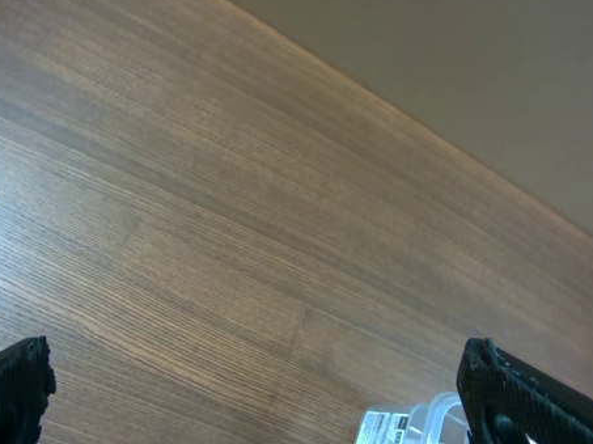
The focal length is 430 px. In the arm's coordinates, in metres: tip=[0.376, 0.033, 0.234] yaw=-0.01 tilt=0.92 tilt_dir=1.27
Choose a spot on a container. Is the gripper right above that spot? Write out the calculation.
Container: at (430, 423)
Going straight down, the gripper lands at: (132, 381)
Error right in the picture ~ 0.183 m
Error up in the picture ~ -0.024 m
Picture right, in the arm's axes = (cos(yaw), sin(yaw)) = (cos(-0.01), sin(-0.01)) = (1.000, -0.010)
Picture up, in the arm's axes = (-sin(yaw), cos(yaw)) = (0.010, 1.000)
Move = error right * picture right + error up * picture up = 0.183 * (1.000, -0.010) + (-0.024) * (0.010, 1.000) = (0.183, -0.026) m
Target = tip + move = (0.376, 0.033) + (0.183, -0.026) = (0.559, 0.007) m
Distance to move = sqrt(0.183**2 + (-0.026)**2) = 0.185 m
Lined up (within 0.02 m)? 0.185 >= 0.02, so no
